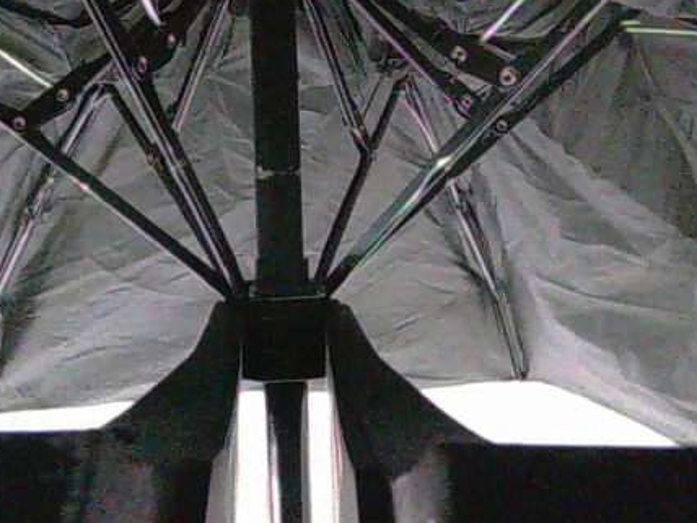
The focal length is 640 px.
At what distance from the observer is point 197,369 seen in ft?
0.332

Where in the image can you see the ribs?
(109, 62)

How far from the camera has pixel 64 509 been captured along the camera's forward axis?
3.1cm

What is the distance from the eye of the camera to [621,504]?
0.035 m

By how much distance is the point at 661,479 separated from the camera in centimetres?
3.4

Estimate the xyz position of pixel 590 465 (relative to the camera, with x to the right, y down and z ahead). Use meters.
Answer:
(0.013, 0.011, 0.034)

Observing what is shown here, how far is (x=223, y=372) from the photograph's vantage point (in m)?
0.102

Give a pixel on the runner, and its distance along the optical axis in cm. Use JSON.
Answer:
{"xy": [284, 316], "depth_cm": 13.4}

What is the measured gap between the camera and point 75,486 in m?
0.032

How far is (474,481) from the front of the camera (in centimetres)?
3.4

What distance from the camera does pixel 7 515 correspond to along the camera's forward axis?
0.031 m
